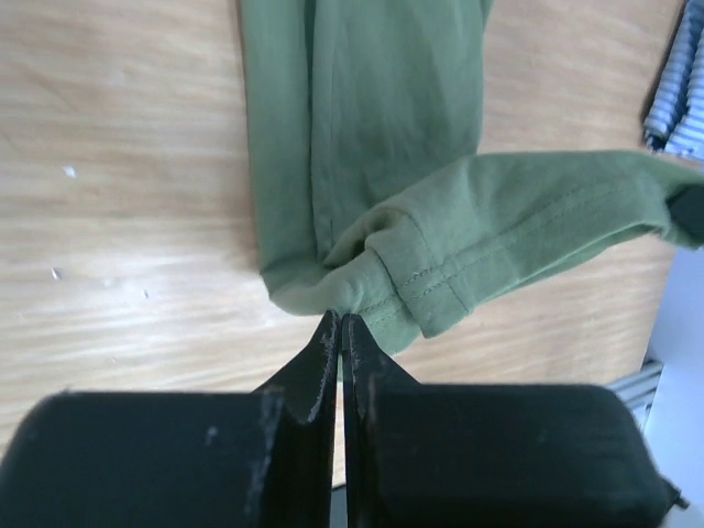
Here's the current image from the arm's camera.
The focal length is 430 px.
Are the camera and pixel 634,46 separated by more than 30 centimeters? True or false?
True.

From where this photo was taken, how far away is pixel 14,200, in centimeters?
Maybe 21.1 centimeters.

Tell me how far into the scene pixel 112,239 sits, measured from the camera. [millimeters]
Pixel 112,239 sits about 238 millimeters away.

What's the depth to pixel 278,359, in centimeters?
31.4 centimeters.

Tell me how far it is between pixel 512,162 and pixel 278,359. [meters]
Around 0.211 meters.

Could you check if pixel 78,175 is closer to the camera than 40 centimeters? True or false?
True.

